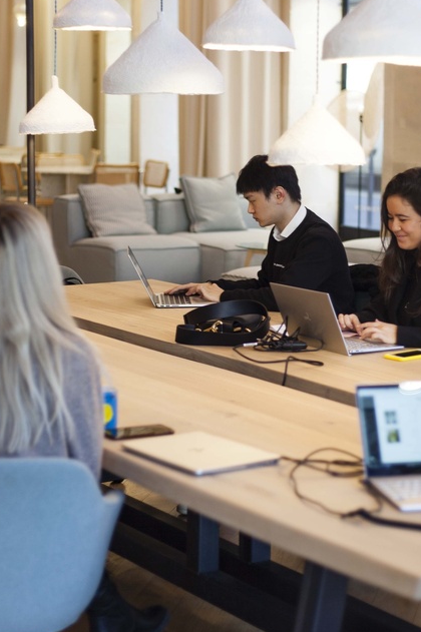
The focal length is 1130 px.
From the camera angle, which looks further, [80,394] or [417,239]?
[417,239]

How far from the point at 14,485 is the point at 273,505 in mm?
476

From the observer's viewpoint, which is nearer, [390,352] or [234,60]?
[390,352]

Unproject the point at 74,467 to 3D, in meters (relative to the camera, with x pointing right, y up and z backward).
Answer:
(-0.25, -0.27, -2.08)

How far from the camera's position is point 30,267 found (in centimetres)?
228

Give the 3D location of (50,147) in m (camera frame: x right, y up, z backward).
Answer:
(-2.15, 2.27, -15.26)

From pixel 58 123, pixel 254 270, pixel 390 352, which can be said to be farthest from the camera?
pixel 254 270

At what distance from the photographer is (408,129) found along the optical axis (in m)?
8.93

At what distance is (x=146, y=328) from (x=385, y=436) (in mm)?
1841

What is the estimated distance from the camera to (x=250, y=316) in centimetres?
381

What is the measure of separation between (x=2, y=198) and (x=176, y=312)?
1024cm

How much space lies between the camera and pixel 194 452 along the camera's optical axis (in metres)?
2.44

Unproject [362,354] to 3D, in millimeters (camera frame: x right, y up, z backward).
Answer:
(484, -121, -3609)

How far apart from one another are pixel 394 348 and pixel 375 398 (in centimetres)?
143

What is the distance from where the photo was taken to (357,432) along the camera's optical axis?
2.68m

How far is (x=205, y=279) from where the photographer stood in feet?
30.0

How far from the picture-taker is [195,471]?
7.56ft

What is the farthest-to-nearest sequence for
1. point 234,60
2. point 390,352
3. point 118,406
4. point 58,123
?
point 234,60 → point 58,123 → point 390,352 → point 118,406

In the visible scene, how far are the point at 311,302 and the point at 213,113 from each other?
7.12 m

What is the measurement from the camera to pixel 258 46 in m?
3.68

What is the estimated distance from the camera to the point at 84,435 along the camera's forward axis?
7.68 feet

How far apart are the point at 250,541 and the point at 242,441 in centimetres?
69

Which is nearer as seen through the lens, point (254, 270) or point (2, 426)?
point (2, 426)
